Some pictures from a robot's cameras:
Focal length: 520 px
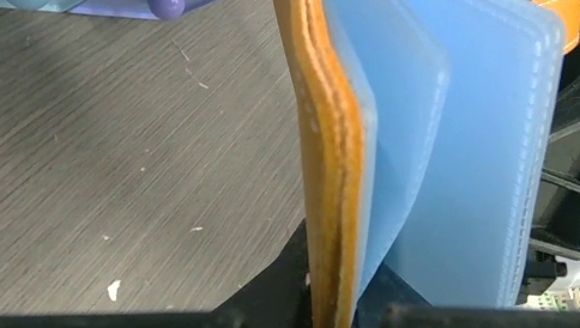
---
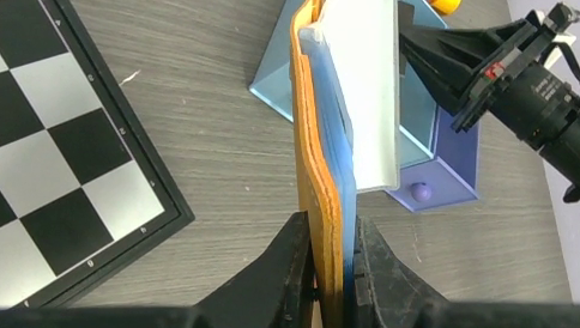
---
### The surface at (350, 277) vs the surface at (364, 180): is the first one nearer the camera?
yes

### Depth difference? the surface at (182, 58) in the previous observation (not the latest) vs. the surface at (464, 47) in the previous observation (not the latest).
Depth difference is 26.0 centimetres.

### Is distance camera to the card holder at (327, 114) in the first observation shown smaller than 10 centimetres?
yes

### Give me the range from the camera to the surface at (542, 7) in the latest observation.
That's 82.4 centimetres.

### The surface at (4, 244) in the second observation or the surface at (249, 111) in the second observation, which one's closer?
I'd say the surface at (4, 244) in the second observation.

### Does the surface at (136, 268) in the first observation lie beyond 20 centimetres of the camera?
yes

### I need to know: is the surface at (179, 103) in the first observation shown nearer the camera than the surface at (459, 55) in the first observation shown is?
no

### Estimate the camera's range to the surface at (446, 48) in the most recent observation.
Close to 41.9 centimetres.

